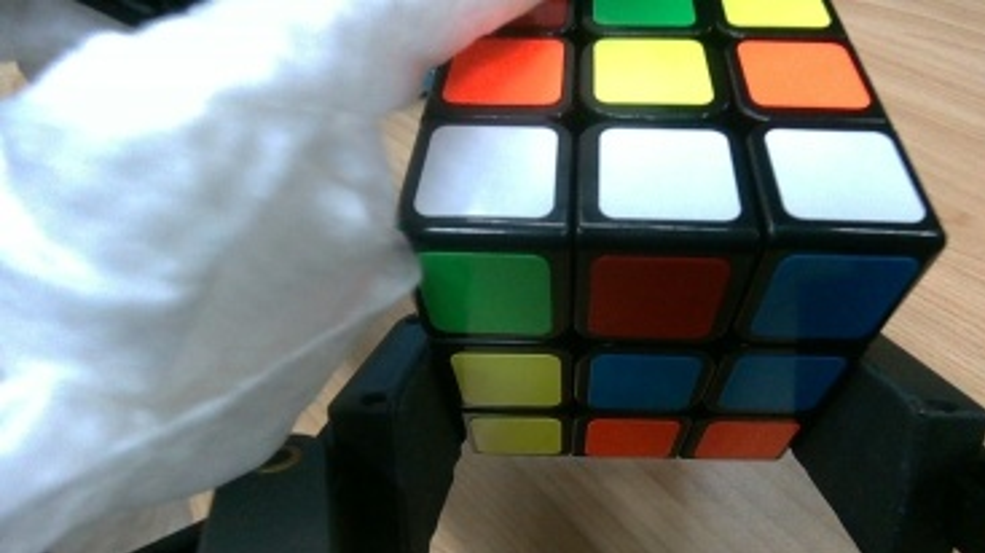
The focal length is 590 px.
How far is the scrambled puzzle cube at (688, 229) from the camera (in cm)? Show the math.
Actual size ≈ 5.2 cm
Opposite edges: (406, 229), (940, 229)
Size in the image = 940 - 406 = 534 px
Depth = focal length * actual size / size in the image = 590 * 5.2 / 534 = 5.7 cm
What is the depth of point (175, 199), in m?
0.056
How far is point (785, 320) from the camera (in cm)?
6.6
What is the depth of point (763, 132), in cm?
6.3
